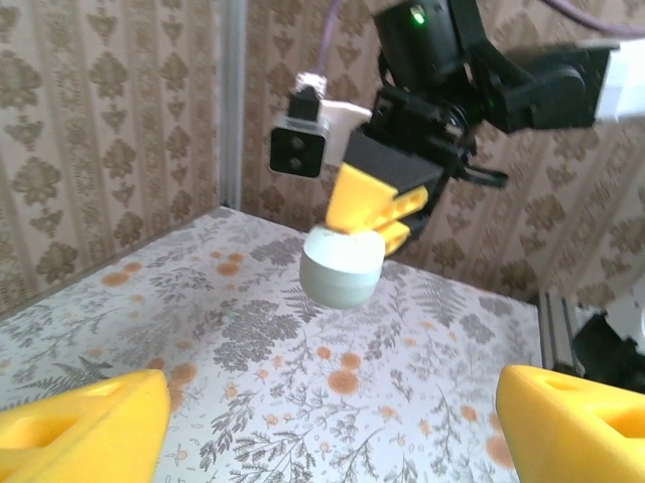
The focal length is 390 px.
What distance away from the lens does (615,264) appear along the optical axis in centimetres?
69.7

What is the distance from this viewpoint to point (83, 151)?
1.997 feet

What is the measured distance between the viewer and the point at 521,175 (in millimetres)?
703

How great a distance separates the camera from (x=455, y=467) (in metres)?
0.427

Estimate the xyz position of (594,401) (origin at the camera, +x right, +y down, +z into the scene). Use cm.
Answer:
(4.9, 2.9, 7.1)

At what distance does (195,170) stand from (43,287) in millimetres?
375

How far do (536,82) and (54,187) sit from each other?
0.638 meters

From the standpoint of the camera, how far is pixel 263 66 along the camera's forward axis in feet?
2.710

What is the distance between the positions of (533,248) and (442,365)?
1.104ft

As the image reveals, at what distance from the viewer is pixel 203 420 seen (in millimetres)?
439

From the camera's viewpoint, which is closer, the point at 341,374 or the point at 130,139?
the point at 341,374

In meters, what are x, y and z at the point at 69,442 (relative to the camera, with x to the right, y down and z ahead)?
(-0.041, 0.032, 0.062)

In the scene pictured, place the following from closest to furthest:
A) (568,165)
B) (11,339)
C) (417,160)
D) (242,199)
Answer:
(417,160)
(11,339)
(568,165)
(242,199)

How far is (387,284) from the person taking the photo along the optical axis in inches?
28.69

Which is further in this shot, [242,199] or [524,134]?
[242,199]

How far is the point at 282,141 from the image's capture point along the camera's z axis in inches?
10.91

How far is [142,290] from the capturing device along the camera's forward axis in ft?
2.041

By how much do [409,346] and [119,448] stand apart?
1.812 ft

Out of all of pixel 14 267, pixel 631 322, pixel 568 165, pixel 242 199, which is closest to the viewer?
pixel 631 322

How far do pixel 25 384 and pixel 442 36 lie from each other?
558 mm

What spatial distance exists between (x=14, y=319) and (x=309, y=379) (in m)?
0.414

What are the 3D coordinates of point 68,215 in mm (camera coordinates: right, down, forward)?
(-409, -42, 616)

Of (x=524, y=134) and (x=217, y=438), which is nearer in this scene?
(x=217, y=438)
